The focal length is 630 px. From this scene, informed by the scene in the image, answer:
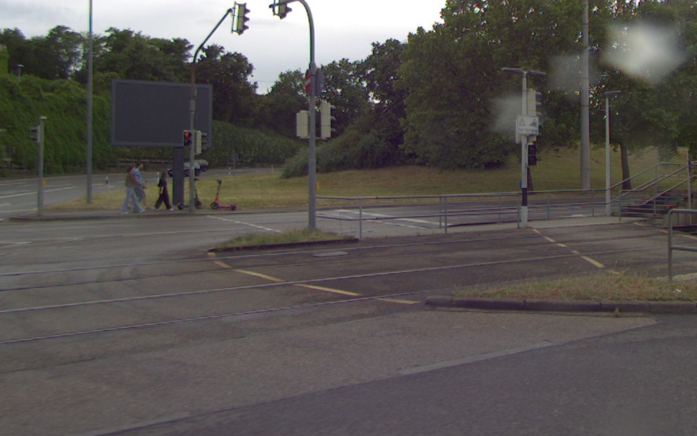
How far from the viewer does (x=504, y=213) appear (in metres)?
19.6

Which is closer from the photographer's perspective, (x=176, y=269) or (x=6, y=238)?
(x=176, y=269)

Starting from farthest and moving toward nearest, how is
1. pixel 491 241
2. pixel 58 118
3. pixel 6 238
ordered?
pixel 58 118, pixel 6 238, pixel 491 241

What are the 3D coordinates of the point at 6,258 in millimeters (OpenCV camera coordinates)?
(-5597, 611, 10955)

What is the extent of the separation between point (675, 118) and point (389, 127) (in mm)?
25798

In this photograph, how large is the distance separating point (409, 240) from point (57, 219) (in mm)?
12480

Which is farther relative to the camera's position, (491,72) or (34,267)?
(491,72)

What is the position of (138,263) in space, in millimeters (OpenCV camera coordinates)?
(-3264, 660, 10269)

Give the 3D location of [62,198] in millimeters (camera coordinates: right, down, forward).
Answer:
(-12210, -841, 28183)

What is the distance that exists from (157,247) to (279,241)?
7.53 feet

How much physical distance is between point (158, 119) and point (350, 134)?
1507 inches

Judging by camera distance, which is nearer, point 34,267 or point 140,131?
point 34,267

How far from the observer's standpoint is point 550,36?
37334mm

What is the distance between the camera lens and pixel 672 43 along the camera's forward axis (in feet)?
144

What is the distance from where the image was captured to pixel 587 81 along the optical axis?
4765 centimetres

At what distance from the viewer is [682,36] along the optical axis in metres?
43.3

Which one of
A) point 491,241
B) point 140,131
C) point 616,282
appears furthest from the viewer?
point 140,131

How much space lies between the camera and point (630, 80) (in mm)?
42266

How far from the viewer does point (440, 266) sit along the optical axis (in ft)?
30.5

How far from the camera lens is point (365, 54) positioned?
73596mm

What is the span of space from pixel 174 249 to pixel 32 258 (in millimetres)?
2253

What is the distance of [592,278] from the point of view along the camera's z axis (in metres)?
7.19

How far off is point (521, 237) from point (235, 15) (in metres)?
12.0
